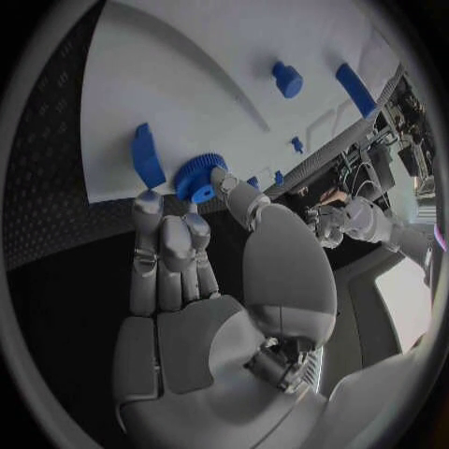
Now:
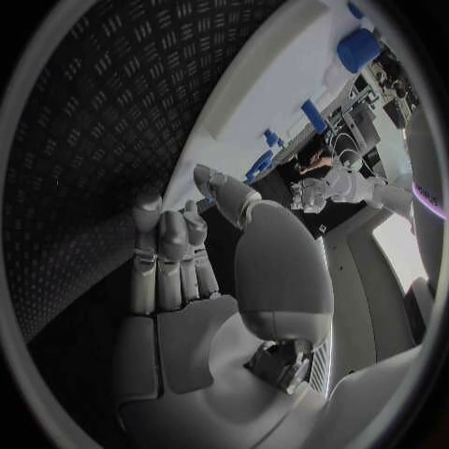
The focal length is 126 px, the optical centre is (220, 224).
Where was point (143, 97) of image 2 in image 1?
moved
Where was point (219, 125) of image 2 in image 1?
moved
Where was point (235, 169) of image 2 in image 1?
[235, 150]
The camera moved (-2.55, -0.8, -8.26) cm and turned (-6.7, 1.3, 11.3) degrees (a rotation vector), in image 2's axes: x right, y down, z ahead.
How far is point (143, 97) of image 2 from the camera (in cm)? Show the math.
Same point in image 1: it moved, so can't triangulate
Estimated depth: about 3.7 cm
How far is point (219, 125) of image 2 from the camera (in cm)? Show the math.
Same point in image 1: it moved, so can't triangulate
Estimated depth: about 6.4 cm
